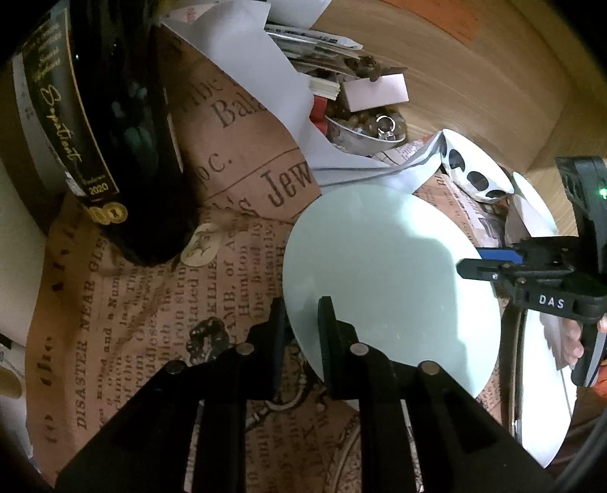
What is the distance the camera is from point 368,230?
0.176m

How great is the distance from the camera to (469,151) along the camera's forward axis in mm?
296

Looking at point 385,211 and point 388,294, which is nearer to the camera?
point 388,294

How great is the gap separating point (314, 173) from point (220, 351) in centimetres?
14.9

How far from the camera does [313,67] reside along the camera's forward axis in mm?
144

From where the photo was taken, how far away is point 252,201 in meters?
0.151

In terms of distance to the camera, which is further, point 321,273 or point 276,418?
point 321,273

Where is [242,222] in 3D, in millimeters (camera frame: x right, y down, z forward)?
(-41, -16, 156)

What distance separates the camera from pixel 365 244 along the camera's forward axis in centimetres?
17.0

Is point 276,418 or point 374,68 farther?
point 374,68

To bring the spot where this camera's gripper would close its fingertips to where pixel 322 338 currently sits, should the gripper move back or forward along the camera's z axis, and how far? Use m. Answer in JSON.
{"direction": "back", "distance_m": 0.036}

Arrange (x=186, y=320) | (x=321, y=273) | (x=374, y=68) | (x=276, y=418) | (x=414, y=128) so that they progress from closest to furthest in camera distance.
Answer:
(x=276, y=418) < (x=186, y=320) < (x=321, y=273) < (x=374, y=68) < (x=414, y=128)

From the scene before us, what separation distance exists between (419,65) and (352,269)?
0.961 ft

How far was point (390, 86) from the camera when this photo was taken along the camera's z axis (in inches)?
7.42

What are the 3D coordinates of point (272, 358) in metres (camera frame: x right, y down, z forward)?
(-0.011, 0.040, 0.075)

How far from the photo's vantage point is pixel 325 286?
14.0 cm

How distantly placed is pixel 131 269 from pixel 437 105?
420 mm

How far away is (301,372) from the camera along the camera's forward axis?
4.43 inches

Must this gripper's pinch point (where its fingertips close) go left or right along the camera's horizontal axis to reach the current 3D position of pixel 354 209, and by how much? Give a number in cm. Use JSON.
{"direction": "right", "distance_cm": 4.0}

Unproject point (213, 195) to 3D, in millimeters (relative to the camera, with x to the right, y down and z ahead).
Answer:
(-62, -34, 151)

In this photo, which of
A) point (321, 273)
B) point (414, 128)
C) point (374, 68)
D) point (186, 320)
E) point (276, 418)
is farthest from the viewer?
point (414, 128)

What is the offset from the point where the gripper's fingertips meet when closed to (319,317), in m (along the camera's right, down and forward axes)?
(0.008, 0.000, -0.022)

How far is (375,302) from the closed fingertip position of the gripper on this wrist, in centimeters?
5.1

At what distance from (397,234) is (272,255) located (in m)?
0.105

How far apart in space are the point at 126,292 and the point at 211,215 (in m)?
0.085

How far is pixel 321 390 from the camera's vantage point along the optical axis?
0.354ft

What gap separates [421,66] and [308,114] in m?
0.214
